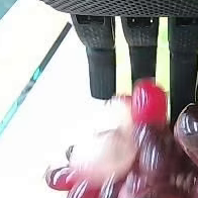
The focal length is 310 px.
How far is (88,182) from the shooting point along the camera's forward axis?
5.80 inches

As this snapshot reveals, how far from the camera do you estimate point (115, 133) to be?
14.2 cm

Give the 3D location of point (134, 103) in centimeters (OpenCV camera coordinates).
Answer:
(1.7, 0.2, 13.8)

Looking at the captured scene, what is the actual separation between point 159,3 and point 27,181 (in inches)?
7.30

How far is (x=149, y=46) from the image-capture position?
135mm

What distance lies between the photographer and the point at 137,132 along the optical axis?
13.5cm

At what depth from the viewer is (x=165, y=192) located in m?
0.119

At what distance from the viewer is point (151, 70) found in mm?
143

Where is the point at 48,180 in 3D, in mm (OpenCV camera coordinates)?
(-26, 44, 174)

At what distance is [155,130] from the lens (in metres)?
0.131

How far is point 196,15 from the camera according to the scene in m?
0.084

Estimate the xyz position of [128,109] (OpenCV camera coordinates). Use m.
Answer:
(0.014, 0.005, 0.141)

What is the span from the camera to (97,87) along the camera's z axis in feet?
0.479
